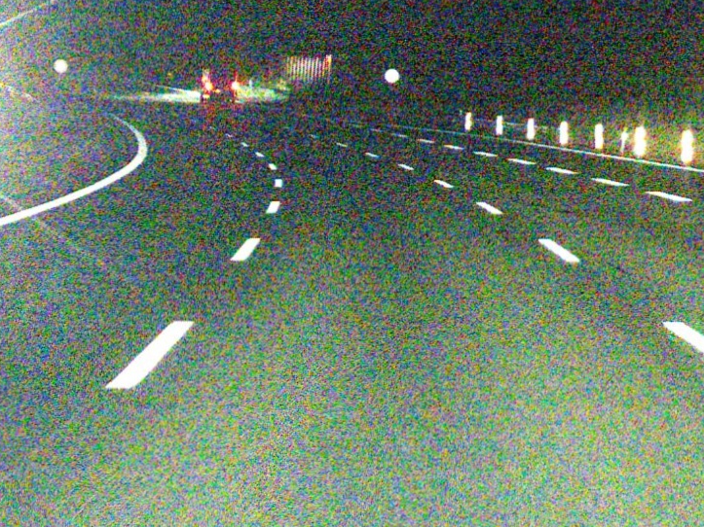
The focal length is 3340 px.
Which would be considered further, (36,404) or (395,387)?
(395,387)

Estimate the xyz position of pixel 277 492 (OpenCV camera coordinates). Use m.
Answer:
(-0.31, 0.95, 13.92)

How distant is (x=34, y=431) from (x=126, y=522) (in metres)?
3.70

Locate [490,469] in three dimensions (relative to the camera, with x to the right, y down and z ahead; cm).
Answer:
(61, 91, 1485)

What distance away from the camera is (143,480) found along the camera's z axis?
1439 cm

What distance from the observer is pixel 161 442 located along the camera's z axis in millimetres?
15855

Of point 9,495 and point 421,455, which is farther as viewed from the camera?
point 421,455

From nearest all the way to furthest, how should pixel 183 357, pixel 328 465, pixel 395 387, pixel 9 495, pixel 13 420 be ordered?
pixel 9 495
pixel 328 465
pixel 13 420
pixel 395 387
pixel 183 357

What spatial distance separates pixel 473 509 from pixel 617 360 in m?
8.17

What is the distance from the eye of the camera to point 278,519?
12.9 m

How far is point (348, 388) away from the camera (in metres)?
19.0

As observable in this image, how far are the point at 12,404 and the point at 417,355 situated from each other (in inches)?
177

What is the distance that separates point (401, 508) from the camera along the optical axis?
44.4 ft

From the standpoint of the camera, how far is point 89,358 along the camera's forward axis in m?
21.5

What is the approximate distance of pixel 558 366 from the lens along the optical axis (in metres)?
20.9

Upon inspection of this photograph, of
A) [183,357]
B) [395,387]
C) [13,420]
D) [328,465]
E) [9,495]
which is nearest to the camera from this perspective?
[9,495]

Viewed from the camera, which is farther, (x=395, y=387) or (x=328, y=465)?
(x=395, y=387)

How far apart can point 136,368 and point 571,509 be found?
303 inches

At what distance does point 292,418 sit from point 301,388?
147cm

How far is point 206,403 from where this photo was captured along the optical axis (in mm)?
18069

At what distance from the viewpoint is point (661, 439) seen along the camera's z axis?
16.3m

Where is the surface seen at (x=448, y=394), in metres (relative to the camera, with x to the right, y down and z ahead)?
(0.54, 0.74, 18.86)

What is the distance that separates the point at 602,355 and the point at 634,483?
24.7ft
